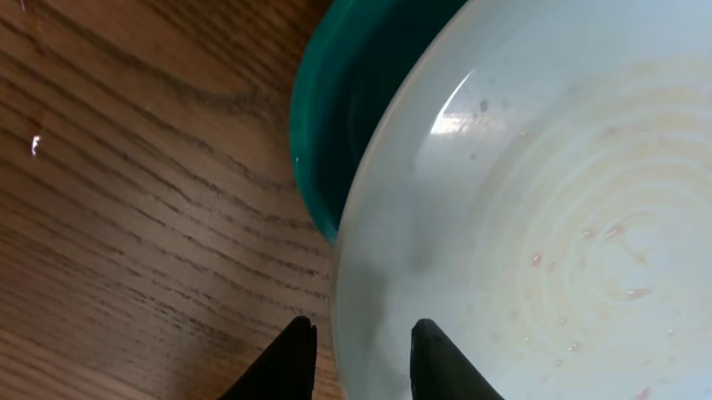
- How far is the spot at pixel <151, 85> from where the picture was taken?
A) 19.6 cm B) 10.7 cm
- B
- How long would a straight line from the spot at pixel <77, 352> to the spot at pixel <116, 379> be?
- 1.7 cm
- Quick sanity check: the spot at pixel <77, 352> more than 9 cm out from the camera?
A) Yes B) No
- A
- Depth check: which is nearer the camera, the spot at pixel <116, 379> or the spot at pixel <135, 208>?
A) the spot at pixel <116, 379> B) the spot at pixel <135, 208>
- B
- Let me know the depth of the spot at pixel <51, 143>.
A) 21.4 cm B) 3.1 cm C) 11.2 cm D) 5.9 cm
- C
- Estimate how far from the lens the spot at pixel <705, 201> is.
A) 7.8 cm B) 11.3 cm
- B
